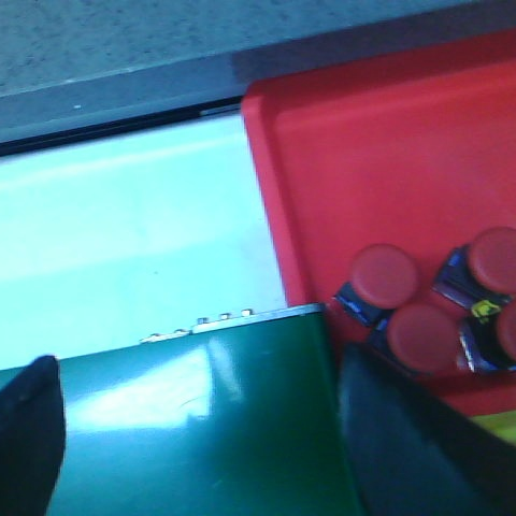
Are my fingertips within 13 centimetres of the red plastic tray located at (409, 149)?
no
Is the red button located at (383, 271) less than 30 centimetres from the gripper's fingertips?
yes
